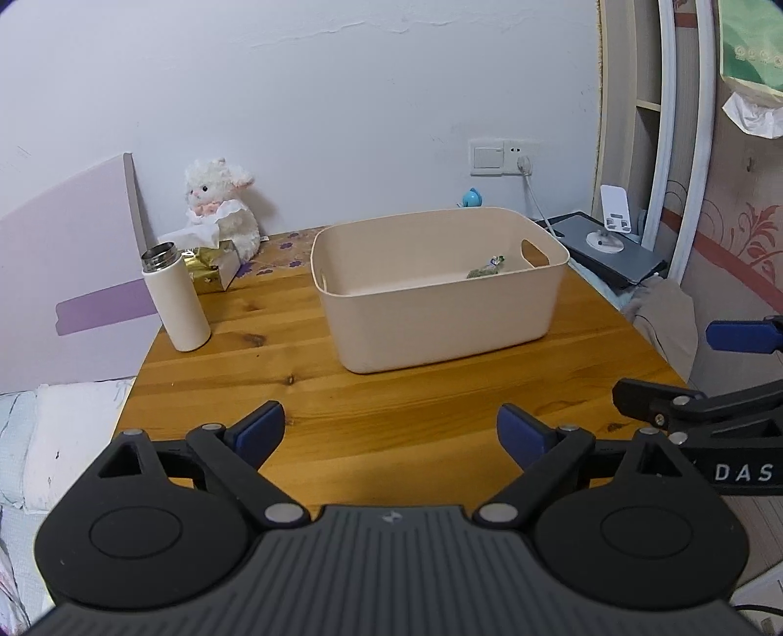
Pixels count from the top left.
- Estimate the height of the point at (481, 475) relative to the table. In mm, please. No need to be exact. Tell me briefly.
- Relative to the table, the height of the point at (481, 475) is 0 millimeters.
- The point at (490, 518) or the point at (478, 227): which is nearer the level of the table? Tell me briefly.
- Of the point at (490, 518) and the point at (478, 227), the point at (478, 227) is lower.
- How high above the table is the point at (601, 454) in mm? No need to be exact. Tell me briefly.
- The point at (601, 454) is 214 millimeters above the table.
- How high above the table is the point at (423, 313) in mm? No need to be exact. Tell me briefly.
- The point at (423, 313) is 87 millimeters above the table.
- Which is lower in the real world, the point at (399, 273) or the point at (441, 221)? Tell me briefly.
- Of the point at (399, 273) and the point at (441, 221), the point at (399, 273) is lower.
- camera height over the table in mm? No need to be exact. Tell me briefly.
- The camera is 298 millimeters above the table.
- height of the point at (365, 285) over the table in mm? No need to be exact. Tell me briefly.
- The point at (365, 285) is 16 millimeters above the table.
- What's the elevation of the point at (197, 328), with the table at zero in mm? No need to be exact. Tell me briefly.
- Measured up from the table, the point at (197, 328) is at 29 millimeters.
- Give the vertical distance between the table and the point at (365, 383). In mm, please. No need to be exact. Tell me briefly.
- Relative to the table, the height of the point at (365, 383) is 0 millimeters.
